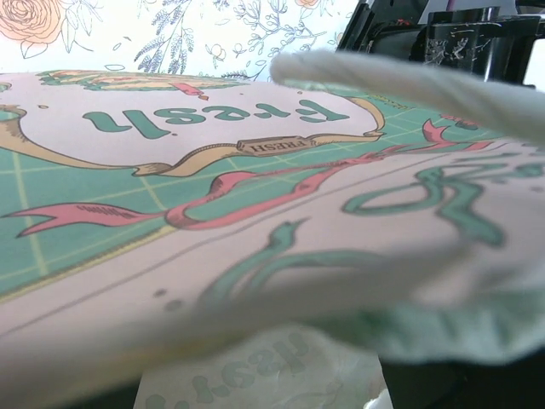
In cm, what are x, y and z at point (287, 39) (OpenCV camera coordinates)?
(1.9, -15.2, 30.1)

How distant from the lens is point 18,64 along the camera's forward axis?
0.20 m

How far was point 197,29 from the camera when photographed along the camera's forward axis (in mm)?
253

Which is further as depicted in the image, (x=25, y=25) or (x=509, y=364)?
(x=25, y=25)

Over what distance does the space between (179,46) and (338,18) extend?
168 millimetres

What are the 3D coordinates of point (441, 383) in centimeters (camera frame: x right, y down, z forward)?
(4.1, 4.1, 7.7)

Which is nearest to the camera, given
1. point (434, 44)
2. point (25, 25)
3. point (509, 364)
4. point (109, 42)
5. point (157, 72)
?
point (509, 364)

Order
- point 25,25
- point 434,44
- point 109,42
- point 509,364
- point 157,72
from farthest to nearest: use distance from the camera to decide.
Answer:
point 434,44 > point 157,72 > point 109,42 > point 25,25 > point 509,364

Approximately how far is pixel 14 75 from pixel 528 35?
1.154 ft

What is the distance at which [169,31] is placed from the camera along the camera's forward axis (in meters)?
0.24

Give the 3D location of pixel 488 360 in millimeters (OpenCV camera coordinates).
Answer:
(41, 28, 61)

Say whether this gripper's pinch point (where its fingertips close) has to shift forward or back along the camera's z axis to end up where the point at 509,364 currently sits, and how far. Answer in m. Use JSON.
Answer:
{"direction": "back", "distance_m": 0.093}

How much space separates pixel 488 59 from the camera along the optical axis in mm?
257

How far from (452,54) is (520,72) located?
5.2 cm

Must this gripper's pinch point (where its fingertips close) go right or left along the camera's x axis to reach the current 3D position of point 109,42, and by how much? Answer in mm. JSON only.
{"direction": "left", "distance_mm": 105}

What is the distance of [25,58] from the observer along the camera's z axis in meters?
0.20

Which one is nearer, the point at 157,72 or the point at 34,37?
the point at 34,37

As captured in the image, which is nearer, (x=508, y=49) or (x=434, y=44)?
(x=508, y=49)

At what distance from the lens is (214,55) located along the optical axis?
268 millimetres

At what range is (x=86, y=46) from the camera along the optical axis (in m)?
0.22

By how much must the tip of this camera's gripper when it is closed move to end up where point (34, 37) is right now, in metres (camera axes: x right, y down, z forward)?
(-0.139, -0.121, 0.051)

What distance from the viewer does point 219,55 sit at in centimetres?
27.0

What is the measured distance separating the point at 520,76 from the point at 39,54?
1.130ft

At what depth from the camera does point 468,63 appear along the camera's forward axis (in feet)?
0.86

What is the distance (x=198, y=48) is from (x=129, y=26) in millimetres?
53

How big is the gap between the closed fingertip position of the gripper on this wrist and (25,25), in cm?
19.6

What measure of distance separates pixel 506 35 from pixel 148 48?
10.43 inches
